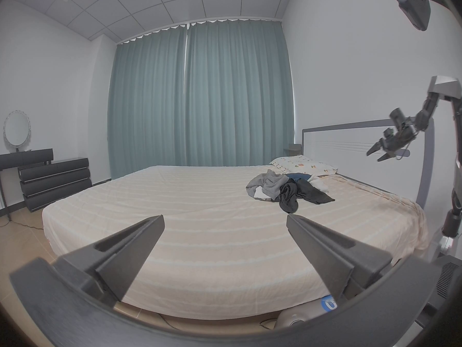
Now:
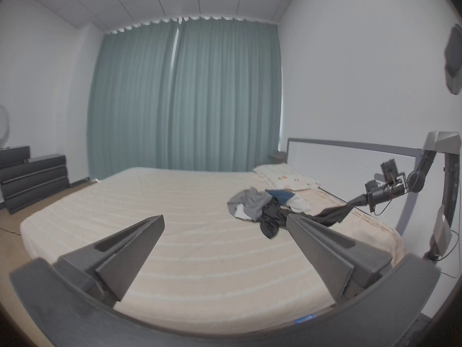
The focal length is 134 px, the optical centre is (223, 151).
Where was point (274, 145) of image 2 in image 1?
[289, 139]
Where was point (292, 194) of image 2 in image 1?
[309, 176]
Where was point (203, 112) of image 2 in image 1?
[218, 111]
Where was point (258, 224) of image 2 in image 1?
[277, 203]
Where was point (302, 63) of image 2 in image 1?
[308, 54]
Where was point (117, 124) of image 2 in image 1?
[136, 127]
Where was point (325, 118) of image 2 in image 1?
[336, 103]
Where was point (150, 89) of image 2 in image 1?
[166, 92]
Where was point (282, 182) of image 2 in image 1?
[298, 169]
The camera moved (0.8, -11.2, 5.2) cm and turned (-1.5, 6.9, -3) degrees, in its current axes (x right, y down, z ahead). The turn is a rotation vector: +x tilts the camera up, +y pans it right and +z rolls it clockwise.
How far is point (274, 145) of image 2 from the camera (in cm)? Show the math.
Same point in image 1: (289, 139)
Lens distortion: small
Corrected for the turn = (289, 139) rotated by (1.5, -6.9, 3) degrees = (271, 139)
Disparity in y = 139 - 145 = -6 px, too small to triangulate
Depth by eye ≈ 200.3 cm
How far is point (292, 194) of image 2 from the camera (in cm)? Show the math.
Same point in image 1: (309, 176)
Lens distortion: too large to triangulate
Depth by eye ≈ 77.1 cm
